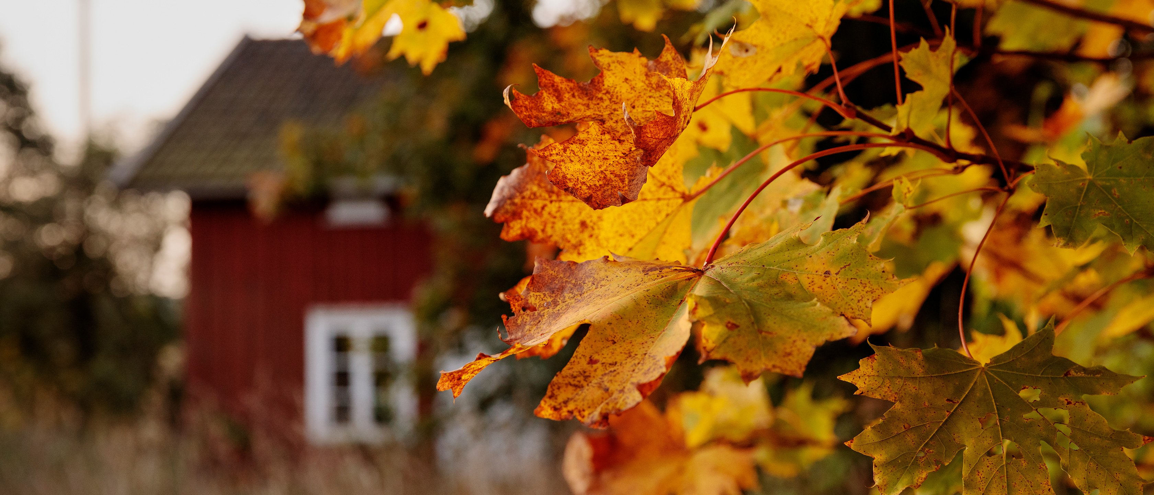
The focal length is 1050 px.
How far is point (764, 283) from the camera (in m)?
0.35
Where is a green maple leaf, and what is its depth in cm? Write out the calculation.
Location: (676, 295)
Endpoints: (441, 375), (891, 275)
Apparent size = sqrt((891 - 441)^2 + (375 - 275)^2) = 461 px
Actual size ≈ 15.5 cm
Distance = focal length * actual size / apparent size = 1050 * 15.5 / 461 = 35.3 cm
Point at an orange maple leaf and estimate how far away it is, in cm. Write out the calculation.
Location: (613, 121)
Endpoints: (546, 158), (714, 61)
Apparent size = sqrt((714 - 546)^2 + (158 - 61)^2) = 194 px
Actual size ≈ 6.6 cm
Distance = focal length * actual size / apparent size = 1050 * 6.6 / 194 = 35.7 cm
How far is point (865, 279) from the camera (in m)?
0.35
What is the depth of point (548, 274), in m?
0.36
